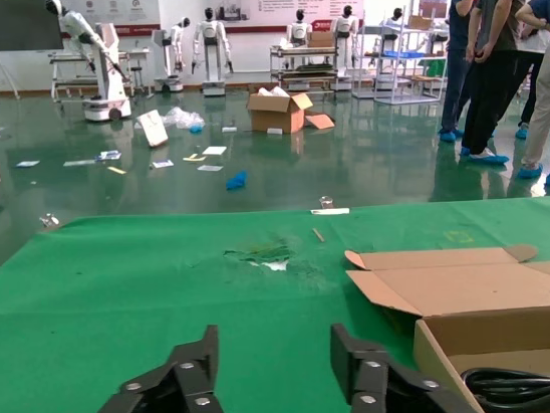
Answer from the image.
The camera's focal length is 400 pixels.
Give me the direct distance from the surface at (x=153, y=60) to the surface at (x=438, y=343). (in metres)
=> 5.73 meters
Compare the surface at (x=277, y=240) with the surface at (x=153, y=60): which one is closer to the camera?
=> The surface at (x=277, y=240)
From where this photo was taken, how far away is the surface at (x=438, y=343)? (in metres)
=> 0.40 meters
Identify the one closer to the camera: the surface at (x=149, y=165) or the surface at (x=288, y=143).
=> The surface at (x=149, y=165)
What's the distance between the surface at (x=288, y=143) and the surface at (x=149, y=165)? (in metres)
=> 1.28 meters
